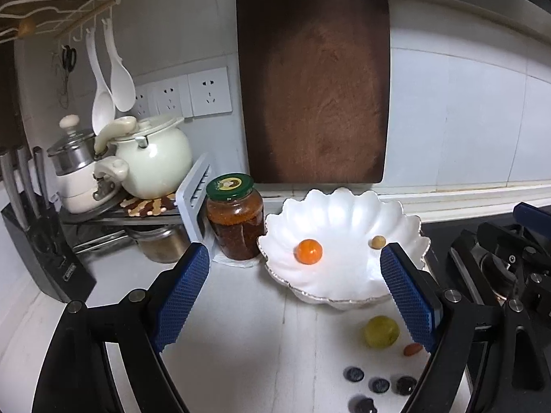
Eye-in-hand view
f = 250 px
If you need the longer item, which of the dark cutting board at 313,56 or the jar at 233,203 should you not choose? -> The jar
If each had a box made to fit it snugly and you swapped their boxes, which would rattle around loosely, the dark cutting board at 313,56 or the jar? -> The jar
